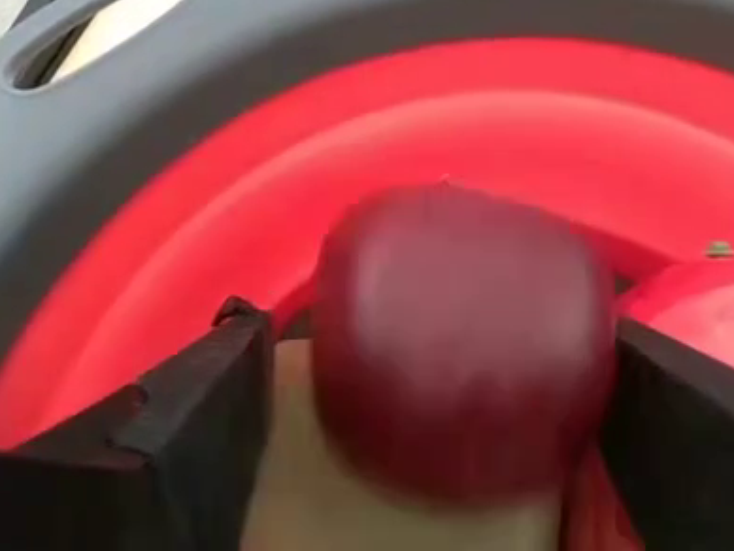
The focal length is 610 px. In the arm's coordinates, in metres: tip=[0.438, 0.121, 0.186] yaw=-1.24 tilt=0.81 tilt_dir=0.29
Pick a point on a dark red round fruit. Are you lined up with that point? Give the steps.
Dark red round fruit: pixel (463, 342)
Going straight down, the gripper lands at: (419, 324)
Error right in the image ≈ 0.005 m
Error up in the image ≈ -0.008 m
Image right, in the arm's axes = (cos(yaw), sin(yaw)) = (cos(-1.24), sin(-1.24)) = (0.325, -0.946)
Image up, in the arm's axes = (-sin(yaw), cos(yaw)) = (0.946, 0.325)
Move = error right × image right + error up × image up = 0.005 × (0.325, -0.946) + (-0.008) × (0.946, 0.325) = (-0.006, -0.007) m
New position = tip + move = (0.438, 0.121) + (-0.006, -0.007) = (0.432, 0.114) m
Distance to move = √((-0.006)² + (-0.007)²) = 0.009 m
Lined up (within 0.02 m)? 0.009 < 0.02, so yes
